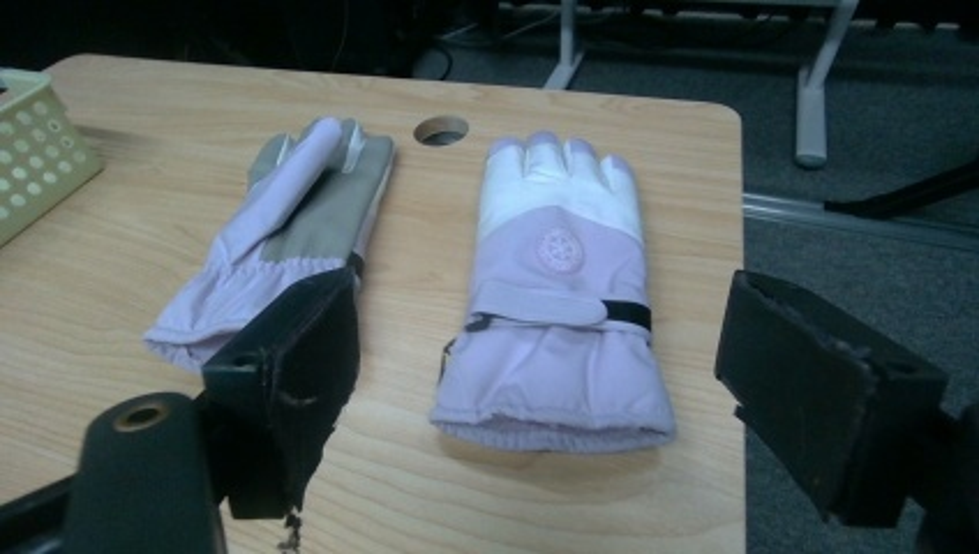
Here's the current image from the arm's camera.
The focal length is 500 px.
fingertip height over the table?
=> 15.8 cm
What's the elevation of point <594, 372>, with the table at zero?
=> 3.2 cm
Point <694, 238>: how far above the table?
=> 0.0 cm
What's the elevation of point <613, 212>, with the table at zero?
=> 3.1 cm
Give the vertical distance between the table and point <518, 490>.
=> 0.0 cm
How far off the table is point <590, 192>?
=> 3.4 cm
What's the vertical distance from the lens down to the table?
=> 24.7 cm
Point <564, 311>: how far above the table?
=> 3.8 cm
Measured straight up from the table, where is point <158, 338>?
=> 3.1 cm
